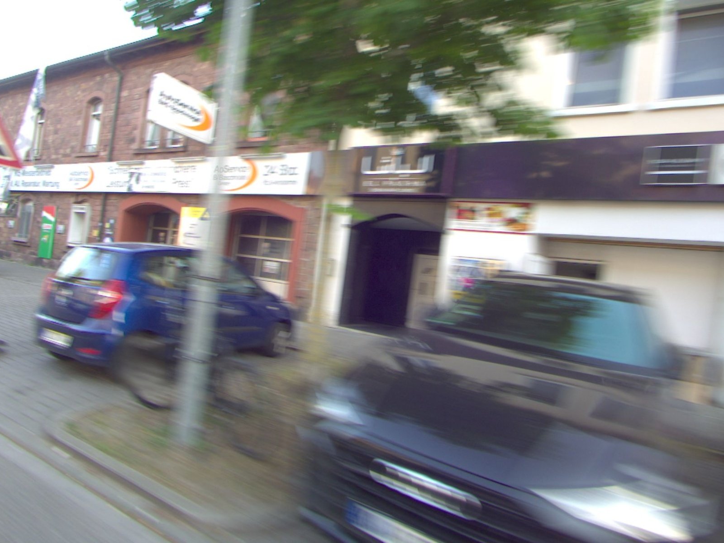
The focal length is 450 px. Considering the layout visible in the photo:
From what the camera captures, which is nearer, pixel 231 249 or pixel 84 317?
pixel 84 317

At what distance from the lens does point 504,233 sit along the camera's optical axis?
845 centimetres

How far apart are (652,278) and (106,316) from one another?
837cm

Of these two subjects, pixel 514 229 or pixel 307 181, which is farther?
pixel 307 181

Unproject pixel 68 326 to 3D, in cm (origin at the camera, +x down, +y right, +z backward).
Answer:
(57, -318, -481)

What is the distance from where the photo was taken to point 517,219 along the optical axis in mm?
8341

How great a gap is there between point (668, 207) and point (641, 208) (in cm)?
37

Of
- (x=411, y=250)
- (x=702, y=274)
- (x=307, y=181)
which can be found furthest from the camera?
(x=411, y=250)

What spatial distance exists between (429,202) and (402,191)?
23.7 inches

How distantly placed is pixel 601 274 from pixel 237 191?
9.09 meters

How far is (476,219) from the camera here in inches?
344

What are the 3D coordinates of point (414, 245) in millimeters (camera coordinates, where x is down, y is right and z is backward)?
(-677, 1401, -11903)

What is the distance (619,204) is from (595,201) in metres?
0.37

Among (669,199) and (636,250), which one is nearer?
(669,199)

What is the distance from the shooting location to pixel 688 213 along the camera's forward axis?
7.01 metres

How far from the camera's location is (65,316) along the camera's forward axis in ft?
15.8

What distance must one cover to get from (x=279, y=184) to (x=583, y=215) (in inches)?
275

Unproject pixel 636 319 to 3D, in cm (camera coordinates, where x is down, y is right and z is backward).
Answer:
(32, 190, -310)

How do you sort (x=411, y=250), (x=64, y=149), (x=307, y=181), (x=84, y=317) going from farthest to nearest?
(x=64, y=149)
(x=411, y=250)
(x=307, y=181)
(x=84, y=317)

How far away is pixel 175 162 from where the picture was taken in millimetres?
13388

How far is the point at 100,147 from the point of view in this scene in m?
16.3

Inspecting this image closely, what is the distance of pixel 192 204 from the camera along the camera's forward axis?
13.3m

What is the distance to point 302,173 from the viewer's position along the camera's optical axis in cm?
1095
